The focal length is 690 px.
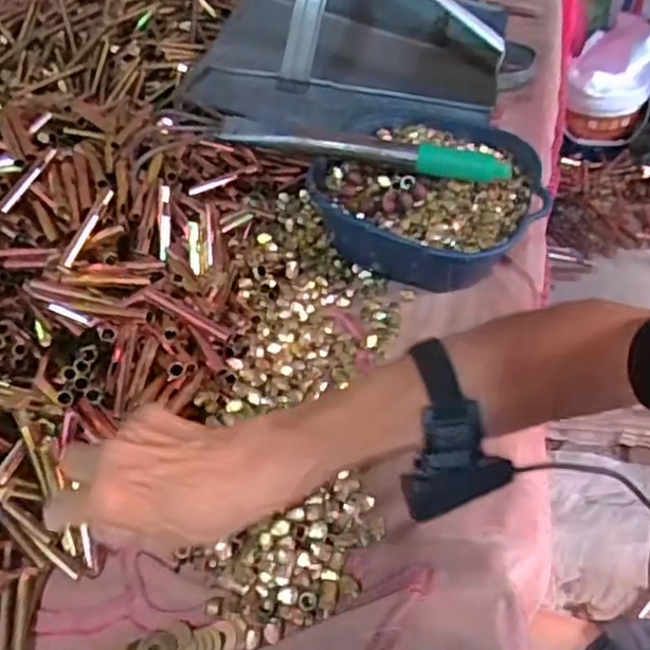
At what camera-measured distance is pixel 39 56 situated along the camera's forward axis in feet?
3.266

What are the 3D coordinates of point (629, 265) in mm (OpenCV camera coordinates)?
(621, -122, 1387)

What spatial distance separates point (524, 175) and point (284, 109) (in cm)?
28.9

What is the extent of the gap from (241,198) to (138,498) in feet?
1.261

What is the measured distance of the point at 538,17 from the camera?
1.193 meters

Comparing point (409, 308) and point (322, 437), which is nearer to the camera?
point (322, 437)

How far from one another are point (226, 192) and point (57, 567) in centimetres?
39.0

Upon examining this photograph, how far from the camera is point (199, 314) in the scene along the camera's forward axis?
57.3cm

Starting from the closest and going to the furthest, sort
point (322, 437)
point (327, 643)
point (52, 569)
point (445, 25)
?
point (322, 437) → point (327, 643) → point (52, 569) → point (445, 25)

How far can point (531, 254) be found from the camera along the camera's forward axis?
0.757 meters

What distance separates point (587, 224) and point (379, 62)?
0.681m

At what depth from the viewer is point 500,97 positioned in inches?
36.01

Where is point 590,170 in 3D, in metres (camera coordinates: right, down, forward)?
(0.619, -0.359, 1.591)

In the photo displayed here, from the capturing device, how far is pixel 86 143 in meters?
0.708

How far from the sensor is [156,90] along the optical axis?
3.047 ft

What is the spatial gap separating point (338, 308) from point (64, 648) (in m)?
0.369

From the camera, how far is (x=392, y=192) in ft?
2.104

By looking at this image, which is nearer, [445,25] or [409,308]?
[409,308]

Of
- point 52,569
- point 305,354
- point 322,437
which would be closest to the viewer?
point 322,437

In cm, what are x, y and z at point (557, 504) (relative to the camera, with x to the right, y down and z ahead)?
(34.8, 26.8, 101.2)

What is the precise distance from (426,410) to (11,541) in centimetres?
32.9

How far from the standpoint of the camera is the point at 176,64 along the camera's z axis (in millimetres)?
947

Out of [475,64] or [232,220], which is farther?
[475,64]
